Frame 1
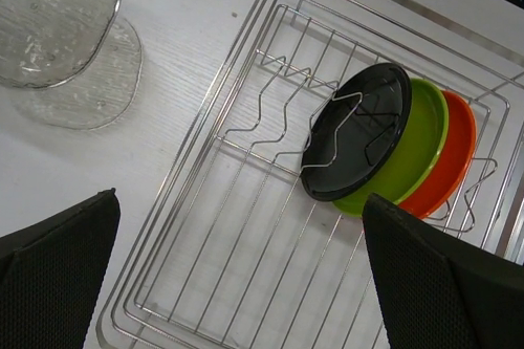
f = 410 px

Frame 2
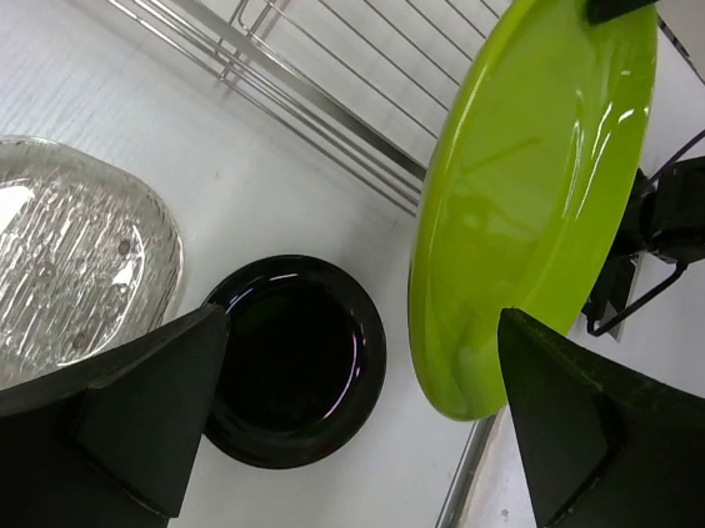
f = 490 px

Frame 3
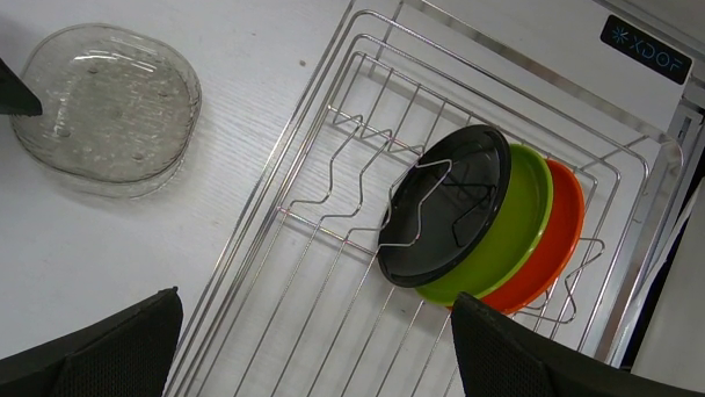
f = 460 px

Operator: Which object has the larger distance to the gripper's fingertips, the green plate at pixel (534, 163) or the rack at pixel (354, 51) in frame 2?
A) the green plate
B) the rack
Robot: B) the rack
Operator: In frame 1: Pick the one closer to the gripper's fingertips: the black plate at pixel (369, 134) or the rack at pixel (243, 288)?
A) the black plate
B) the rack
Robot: A) the black plate
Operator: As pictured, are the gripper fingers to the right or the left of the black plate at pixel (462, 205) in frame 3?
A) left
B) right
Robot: A) left
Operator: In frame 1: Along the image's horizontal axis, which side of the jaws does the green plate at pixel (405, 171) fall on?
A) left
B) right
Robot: B) right
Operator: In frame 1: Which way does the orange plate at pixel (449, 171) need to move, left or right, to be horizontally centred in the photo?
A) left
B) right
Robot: A) left
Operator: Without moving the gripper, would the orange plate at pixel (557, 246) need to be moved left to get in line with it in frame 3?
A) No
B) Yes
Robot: B) Yes
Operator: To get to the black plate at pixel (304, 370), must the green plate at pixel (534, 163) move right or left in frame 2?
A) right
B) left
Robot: B) left
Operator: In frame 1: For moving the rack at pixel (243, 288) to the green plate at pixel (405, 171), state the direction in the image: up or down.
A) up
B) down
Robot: A) up
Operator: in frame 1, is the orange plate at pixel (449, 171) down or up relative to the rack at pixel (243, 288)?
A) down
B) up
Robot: B) up
